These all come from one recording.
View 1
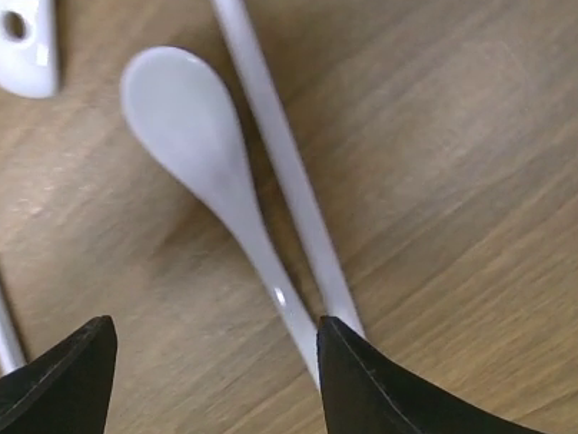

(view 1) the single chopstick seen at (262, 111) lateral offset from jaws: right: 0.013 m
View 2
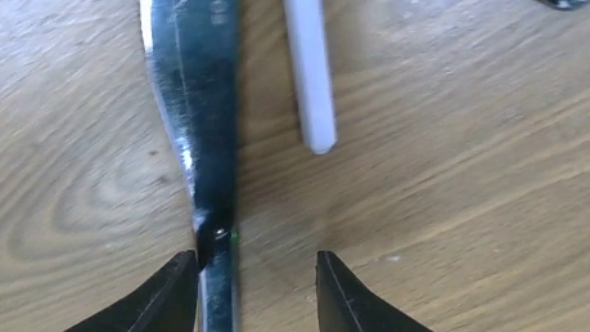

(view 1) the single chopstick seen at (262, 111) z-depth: 0.146 m
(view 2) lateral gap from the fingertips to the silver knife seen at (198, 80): left: 0.013 m
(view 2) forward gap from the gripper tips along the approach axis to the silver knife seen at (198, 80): 0.020 m
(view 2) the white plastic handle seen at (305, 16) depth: 0.116 m
